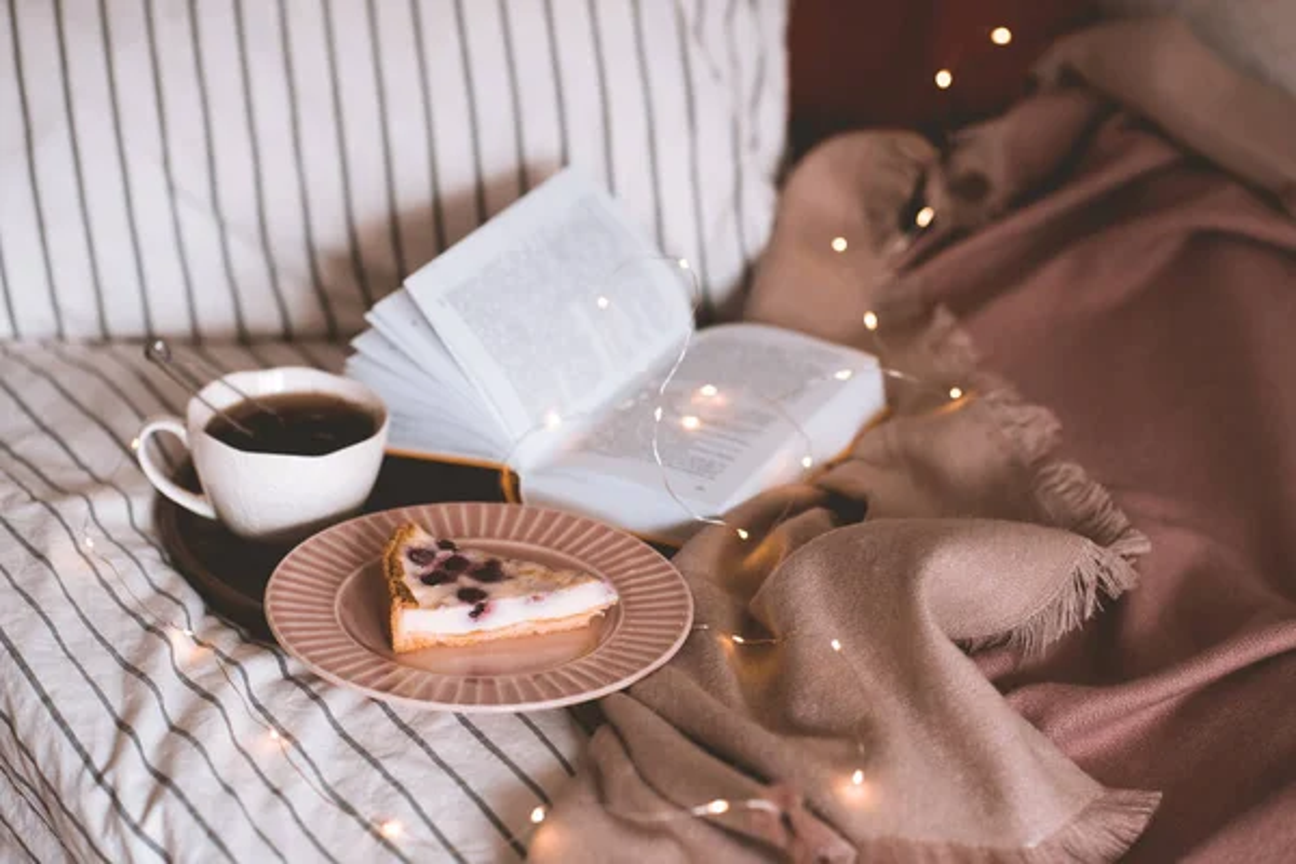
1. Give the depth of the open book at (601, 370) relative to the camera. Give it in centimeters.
116.5 cm
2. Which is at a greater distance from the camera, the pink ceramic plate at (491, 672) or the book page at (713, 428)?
the book page
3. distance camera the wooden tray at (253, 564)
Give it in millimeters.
1033 mm
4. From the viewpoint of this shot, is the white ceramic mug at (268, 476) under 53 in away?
yes
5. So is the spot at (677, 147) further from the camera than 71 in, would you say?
no
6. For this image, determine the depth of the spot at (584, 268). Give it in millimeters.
1186 mm
